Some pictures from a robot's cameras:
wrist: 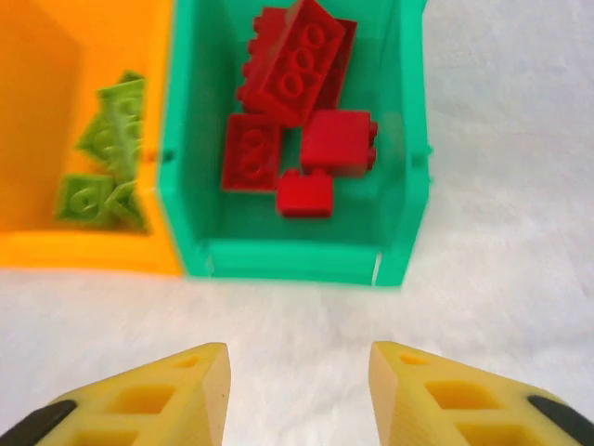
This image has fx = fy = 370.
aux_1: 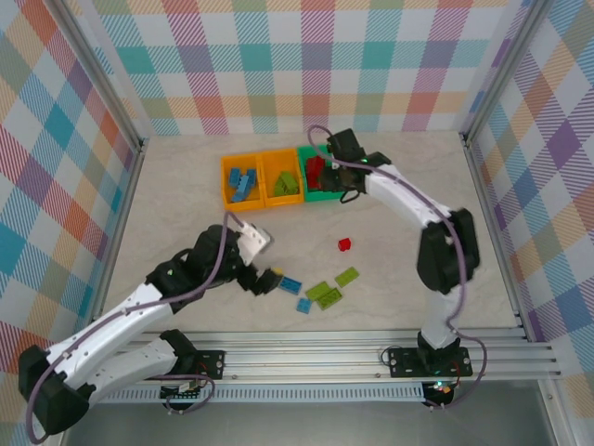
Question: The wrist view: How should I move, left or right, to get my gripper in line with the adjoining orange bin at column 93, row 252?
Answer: left

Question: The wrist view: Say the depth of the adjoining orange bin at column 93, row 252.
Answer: approx. 207 millimeters

